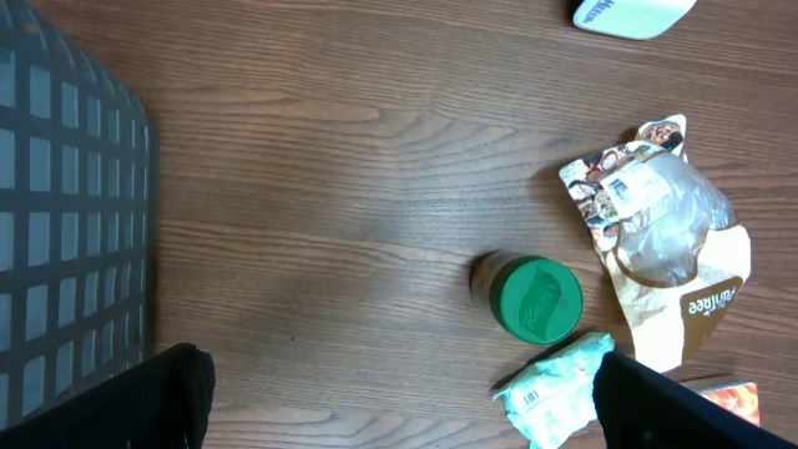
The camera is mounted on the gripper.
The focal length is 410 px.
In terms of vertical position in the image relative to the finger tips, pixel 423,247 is further up.
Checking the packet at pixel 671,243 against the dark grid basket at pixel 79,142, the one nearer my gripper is the dark grid basket.
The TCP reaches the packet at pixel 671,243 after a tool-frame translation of 24.2 cm to the right, 10.0 cm down and 24.5 cm forward.
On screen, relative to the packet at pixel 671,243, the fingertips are lower.
